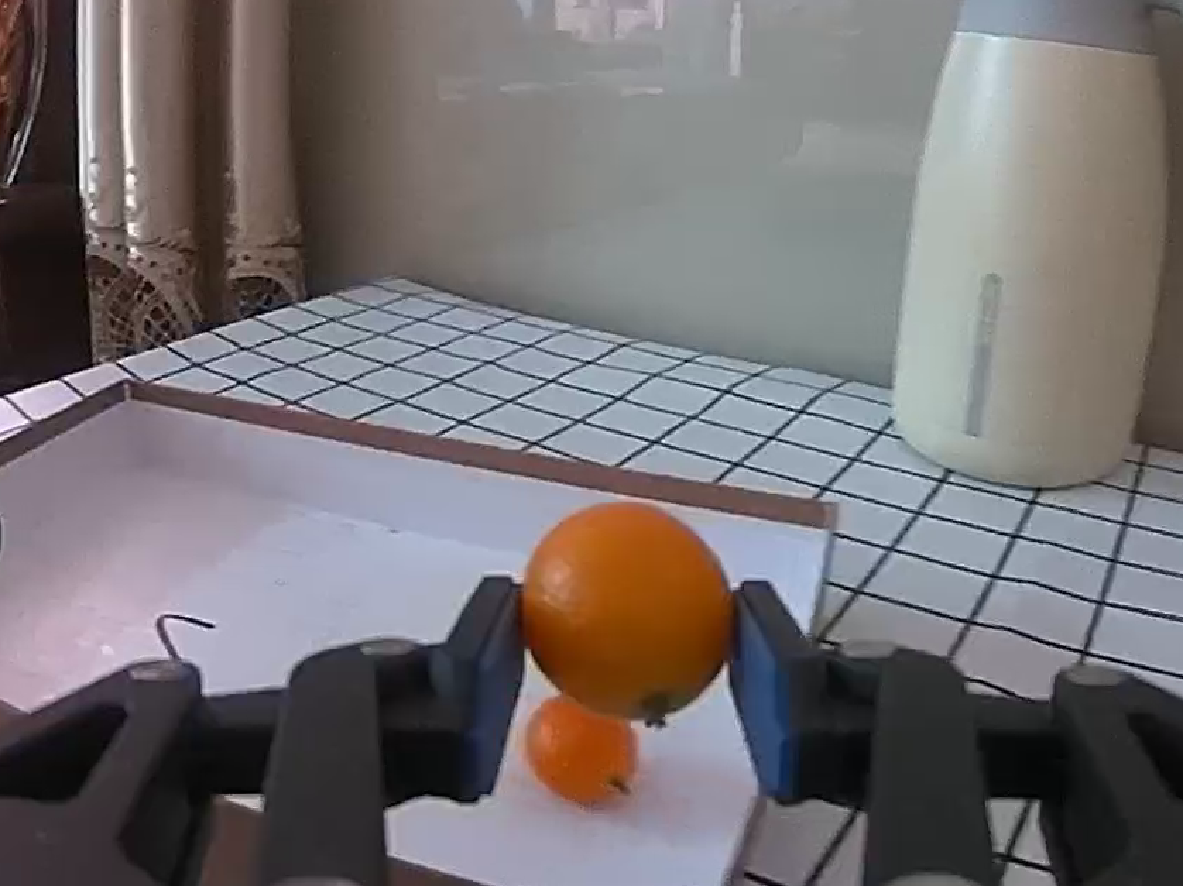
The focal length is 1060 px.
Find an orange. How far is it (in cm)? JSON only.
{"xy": [626, 603], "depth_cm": 13.3}
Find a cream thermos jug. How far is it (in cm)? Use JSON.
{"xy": [1034, 265], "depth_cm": 46.3}
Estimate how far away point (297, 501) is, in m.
0.446
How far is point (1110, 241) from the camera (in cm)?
45.7
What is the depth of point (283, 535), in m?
0.422
